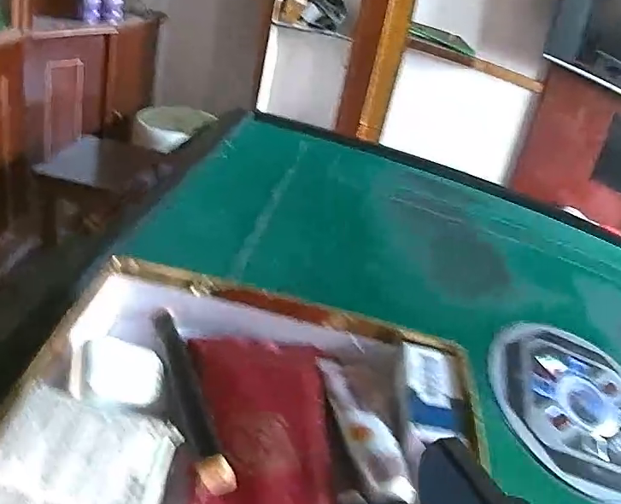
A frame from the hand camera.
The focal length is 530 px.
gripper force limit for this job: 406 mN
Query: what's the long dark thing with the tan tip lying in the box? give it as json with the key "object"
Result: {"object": "dark stick-like item with a tan tip, possibly a marker or brush"}
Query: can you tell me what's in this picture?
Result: a blurry indoor view of a green-topped table with an open box of small items on it, including something flat and red, a dark stick-like object and a tube, with wooden furniture in the background.
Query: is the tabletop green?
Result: yes, it's green
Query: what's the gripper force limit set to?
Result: 406 mN
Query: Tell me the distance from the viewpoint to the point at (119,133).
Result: 143.6 centimeters
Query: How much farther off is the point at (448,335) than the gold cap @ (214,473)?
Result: 19.1 centimeters
